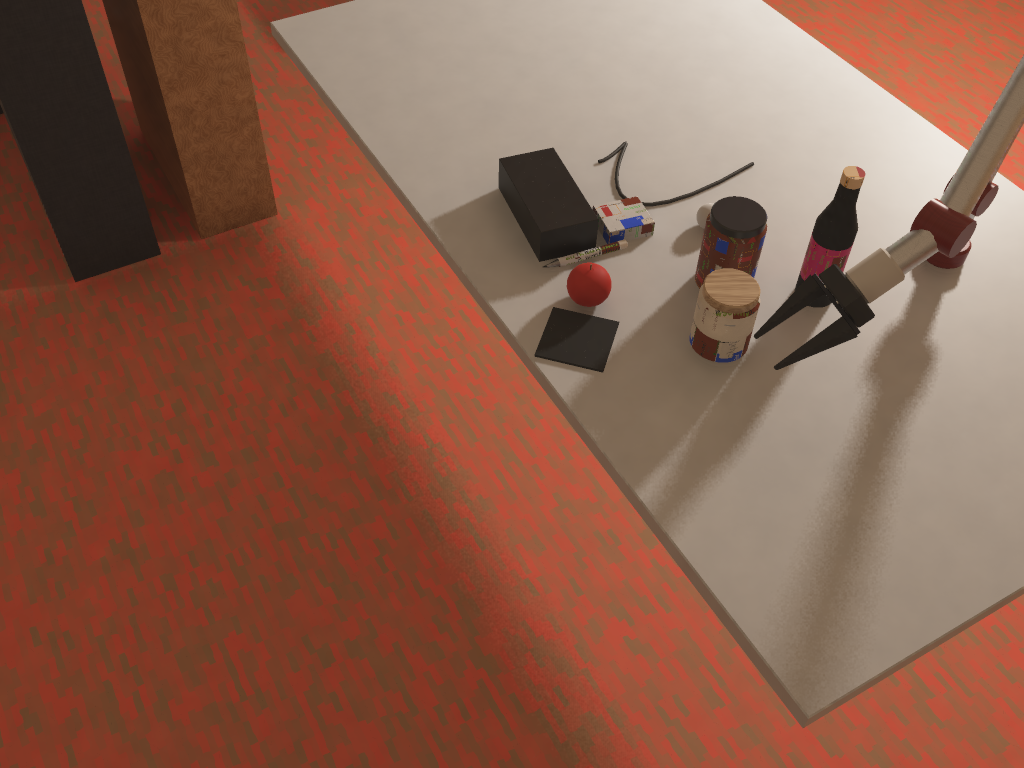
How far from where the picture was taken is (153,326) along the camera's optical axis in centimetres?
271.4

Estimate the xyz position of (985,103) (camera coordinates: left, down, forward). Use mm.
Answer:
(-1565, -927, 3450)

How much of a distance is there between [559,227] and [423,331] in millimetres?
1165

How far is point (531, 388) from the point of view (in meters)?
2.60

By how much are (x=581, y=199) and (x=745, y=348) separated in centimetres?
36.1

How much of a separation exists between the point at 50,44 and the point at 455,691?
168.2 cm

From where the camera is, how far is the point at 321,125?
3.30 m

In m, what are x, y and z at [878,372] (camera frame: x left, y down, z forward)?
(-0.527, -0.017, 1.500)

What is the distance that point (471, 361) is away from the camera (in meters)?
2.65

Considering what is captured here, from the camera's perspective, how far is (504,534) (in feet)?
7.61

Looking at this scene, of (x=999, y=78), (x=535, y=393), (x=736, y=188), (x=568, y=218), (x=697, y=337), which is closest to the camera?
(x=697, y=337)

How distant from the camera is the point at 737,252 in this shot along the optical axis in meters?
1.51

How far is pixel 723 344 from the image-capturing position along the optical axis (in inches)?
57.89

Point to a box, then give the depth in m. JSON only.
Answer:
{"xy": [547, 204], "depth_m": 1.636}

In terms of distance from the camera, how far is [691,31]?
82.42 inches

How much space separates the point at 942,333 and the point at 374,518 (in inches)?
50.72

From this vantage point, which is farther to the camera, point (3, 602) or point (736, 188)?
point (3, 602)

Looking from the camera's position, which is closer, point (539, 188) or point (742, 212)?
point (742, 212)
